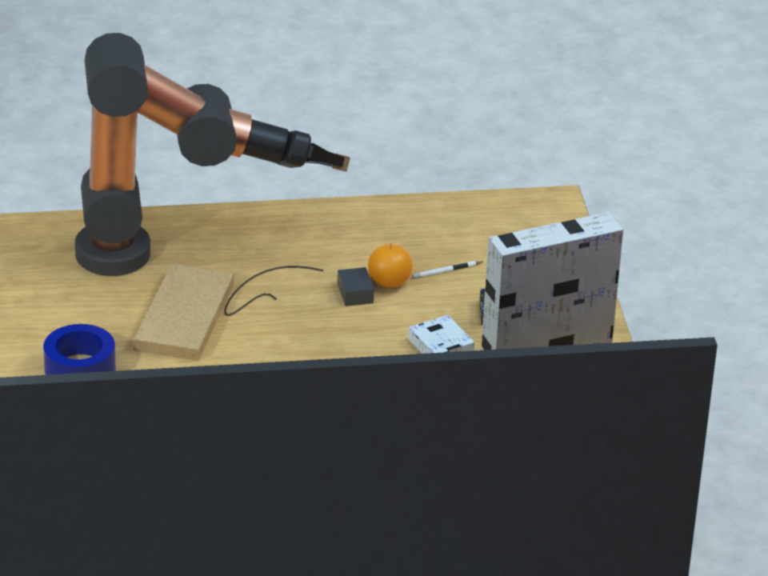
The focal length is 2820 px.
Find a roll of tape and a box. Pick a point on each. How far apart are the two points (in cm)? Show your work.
Roll of tape: pixel (77, 345), depth ≈ 458.0 cm
Box: pixel (553, 285), depth ≈ 445.1 cm
Difference in the image plane ≈ 77.0 cm
Depth difference = 458.0 - 445.1 = 12.9 cm
Distance = √(difference in the image plane² + depth difference²) = √(77.0² + 12.9²) = 78.1 cm
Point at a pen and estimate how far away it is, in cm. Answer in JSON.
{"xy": [445, 270], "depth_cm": 480.7}
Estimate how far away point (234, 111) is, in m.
4.71
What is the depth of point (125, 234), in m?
4.74
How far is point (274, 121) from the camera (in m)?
6.38
